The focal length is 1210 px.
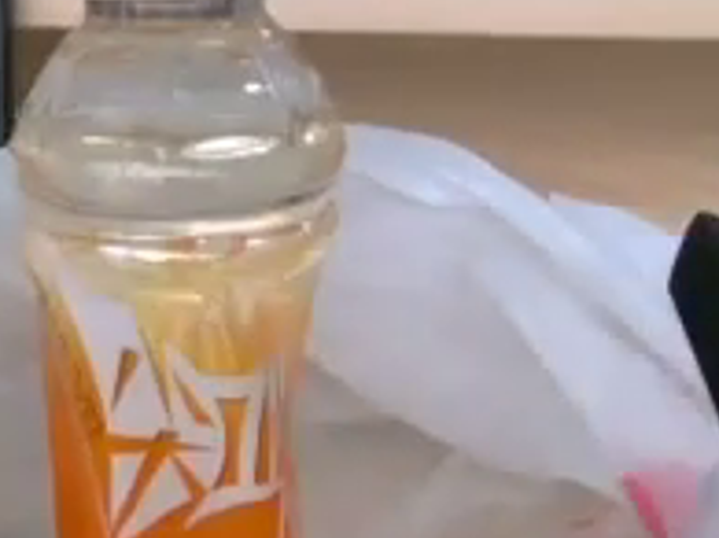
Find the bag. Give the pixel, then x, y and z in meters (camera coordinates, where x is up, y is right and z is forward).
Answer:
(584, 462), at (-0.054, 0.059, 0.347)

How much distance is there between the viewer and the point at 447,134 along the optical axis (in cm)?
53.5

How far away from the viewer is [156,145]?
0.214 m

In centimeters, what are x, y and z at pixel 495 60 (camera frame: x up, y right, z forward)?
(8.5, 5.2, 51.7)

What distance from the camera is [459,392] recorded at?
34.7cm

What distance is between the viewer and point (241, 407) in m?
0.226

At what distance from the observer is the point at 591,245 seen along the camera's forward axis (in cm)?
33.9

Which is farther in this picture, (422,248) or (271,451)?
(422,248)

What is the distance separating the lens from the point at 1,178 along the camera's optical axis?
262 mm

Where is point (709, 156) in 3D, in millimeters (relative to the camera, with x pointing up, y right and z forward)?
(44, 135, 518)

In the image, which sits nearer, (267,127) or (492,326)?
(267,127)

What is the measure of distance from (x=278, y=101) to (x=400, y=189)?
0.124 meters

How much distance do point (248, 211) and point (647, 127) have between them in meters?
0.331

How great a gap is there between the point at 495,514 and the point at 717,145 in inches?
8.65

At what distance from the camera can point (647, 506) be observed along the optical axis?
0.344m

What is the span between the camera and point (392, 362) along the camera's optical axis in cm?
34.6

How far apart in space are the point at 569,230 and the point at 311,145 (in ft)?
0.430

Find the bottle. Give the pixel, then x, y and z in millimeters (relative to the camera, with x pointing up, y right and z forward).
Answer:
(186,348), at (-15, -32, 220)
